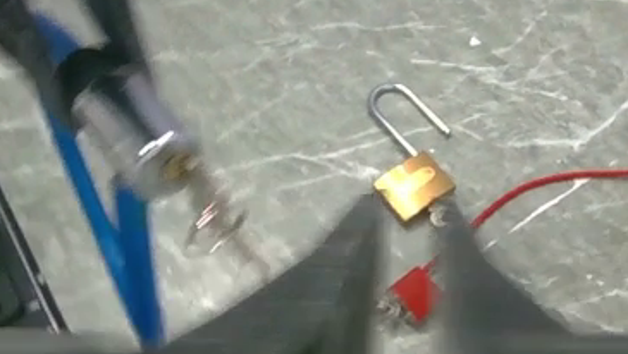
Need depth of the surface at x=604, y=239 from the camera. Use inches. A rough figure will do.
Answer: 24
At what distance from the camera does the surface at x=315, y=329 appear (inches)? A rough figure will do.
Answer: 3
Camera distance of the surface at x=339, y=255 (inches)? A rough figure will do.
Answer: 4
